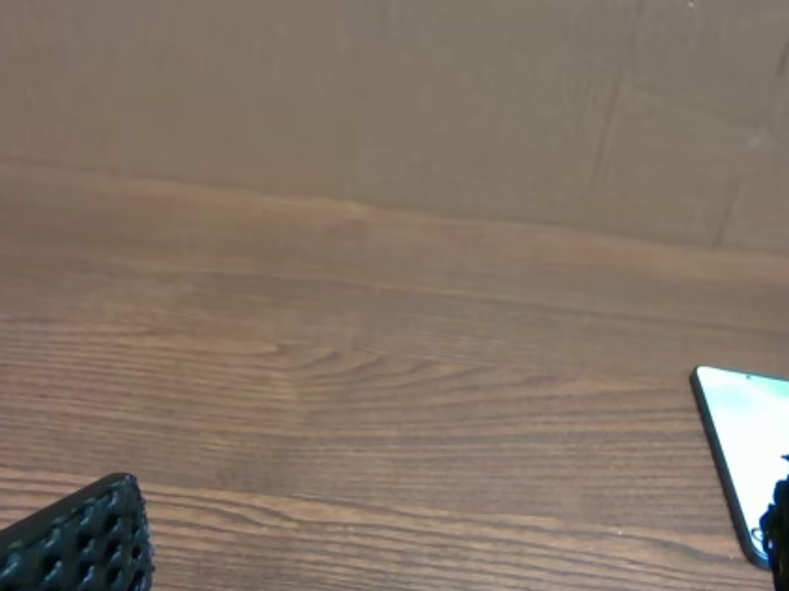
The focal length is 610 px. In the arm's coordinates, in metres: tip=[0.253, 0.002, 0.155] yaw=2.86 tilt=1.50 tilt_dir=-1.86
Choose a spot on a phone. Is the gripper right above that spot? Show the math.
Phone: at (761, 418)
Spot straight below the gripper: below the image
Offset right in the image ≈ 0.226 m
Offset up in the image ≈ 0.225 m
Image right, in the arm's axes = (cos(yaw), sin(yaw)) = (cos(2.86), sin(2.86)) = (-0.961, 0.278)
Image up, in the arm's axes = (-sin(yaw), cos(yaw)) = (-0.278, -0.961)
Move = offset right × image right + offset up × image up = 0.226 × (-0.961, 0.278) + 0.225 × (-0.278, -0.961) = (-0.280, -0.153) m
Target = tip + move = (0.253, 0.002) + (-0.280, -0.153) = (-0.027, -0.151) m
Length of the move = √((-0.280)² + (-0.153)²) = 0.319 m
Lined up (within 0.02 m)? 0.319 ≥ 0.02, so no
